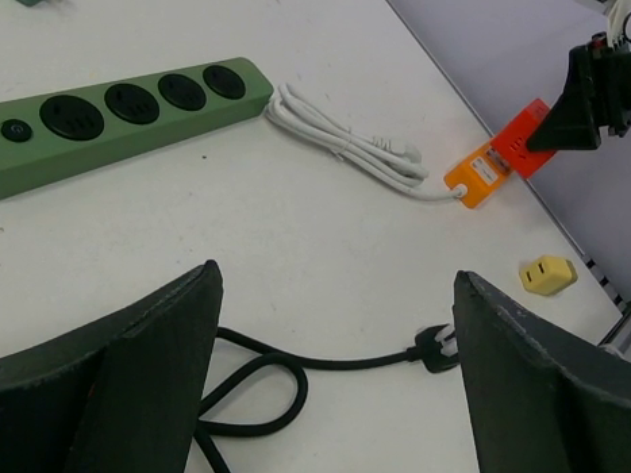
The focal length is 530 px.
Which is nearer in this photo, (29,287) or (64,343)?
(64,343)

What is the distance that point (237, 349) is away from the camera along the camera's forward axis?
0.344m

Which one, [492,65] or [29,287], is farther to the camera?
[492,65]

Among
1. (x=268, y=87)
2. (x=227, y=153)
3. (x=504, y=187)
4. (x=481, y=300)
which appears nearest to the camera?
(x=481, y=300)

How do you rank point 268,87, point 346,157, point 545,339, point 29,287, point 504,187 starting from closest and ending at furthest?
1. point 545,339
2. point 29,287
3. point 268,87
4. point 346,157
5. point 504,187

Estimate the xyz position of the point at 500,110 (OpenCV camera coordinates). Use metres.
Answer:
(0.285, -0.194, 0.786)

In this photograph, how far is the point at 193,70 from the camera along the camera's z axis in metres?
0.428

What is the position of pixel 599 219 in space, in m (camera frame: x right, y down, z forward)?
(0.404, -0.024, 0.720)

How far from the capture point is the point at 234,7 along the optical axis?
56.3cm

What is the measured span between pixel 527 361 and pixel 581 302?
598 mm

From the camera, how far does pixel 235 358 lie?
34.0 centimetres

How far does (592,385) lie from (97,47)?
1.475 feet

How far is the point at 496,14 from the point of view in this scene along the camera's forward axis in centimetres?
75.4

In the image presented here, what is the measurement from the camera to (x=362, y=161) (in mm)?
504

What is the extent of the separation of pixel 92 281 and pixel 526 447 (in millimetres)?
289

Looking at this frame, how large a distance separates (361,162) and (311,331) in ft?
0.621

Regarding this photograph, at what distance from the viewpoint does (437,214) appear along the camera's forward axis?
1.795 feet

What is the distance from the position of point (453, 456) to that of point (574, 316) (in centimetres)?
28.2

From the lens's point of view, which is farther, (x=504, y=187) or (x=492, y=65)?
(x=492, y=65)

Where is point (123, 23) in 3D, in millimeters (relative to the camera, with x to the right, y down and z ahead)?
(-164, -183, 459)

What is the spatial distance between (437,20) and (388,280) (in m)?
0.550

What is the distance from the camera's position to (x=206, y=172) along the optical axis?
41.5cm

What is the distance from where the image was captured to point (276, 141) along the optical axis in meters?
0.478
